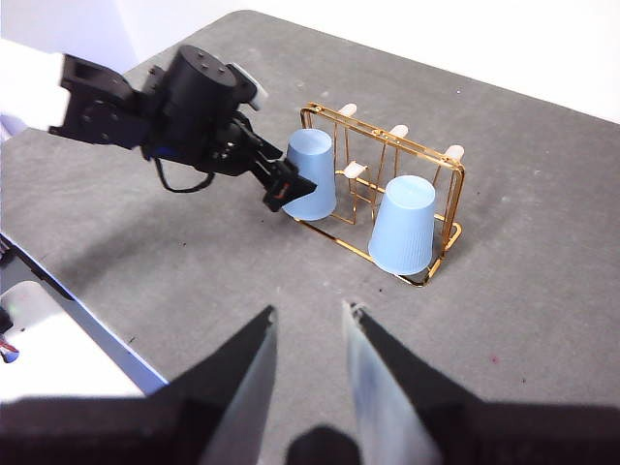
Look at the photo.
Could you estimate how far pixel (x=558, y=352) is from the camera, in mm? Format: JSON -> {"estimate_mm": 512}
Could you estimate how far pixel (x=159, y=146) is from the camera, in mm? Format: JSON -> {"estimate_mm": 430}
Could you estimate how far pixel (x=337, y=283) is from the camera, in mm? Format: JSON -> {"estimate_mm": 591}
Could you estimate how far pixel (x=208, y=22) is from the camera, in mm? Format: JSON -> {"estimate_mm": 1095}
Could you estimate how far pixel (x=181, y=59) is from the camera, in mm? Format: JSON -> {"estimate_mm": 390}
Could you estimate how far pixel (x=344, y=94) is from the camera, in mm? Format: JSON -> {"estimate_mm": 851}
